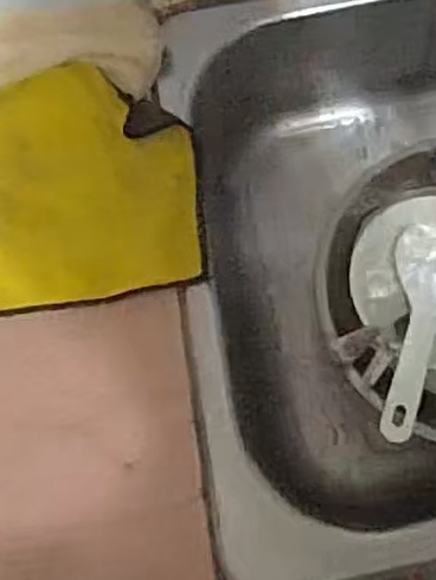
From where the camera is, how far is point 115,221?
53.0cm

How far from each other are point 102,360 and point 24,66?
226mm

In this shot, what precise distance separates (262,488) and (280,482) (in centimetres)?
14.7

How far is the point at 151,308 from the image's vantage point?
0.522m

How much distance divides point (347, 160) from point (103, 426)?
1.086 feet

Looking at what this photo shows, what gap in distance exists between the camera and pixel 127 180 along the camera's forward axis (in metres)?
0.535

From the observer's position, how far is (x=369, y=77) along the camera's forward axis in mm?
667

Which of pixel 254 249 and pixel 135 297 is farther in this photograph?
pixel 254 249

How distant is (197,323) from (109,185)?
11.6 centimetres

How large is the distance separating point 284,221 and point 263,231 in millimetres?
22

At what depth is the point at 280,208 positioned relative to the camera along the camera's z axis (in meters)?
0.688

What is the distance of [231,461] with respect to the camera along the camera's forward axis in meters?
0.491

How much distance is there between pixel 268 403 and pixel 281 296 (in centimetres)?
8.8

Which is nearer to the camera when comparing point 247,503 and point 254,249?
point 247,503

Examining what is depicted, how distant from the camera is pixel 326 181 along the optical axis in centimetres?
69.0

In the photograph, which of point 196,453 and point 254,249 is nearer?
point 196,453

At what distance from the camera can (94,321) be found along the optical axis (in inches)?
20.77

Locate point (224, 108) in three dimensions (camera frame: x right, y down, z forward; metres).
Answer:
(0.005, -0.163, 0.665)

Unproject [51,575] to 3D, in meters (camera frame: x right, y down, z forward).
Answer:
(-0.096, 0.166, 0.494)

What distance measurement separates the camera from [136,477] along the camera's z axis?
0.504 metres

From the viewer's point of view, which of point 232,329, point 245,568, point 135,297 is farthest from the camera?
point 232,329

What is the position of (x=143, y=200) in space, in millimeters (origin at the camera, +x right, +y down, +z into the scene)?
(-51, -63, 530)

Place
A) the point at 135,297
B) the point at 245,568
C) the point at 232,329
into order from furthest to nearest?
the point at 232,329, the point at 135,297, the point at 245,568
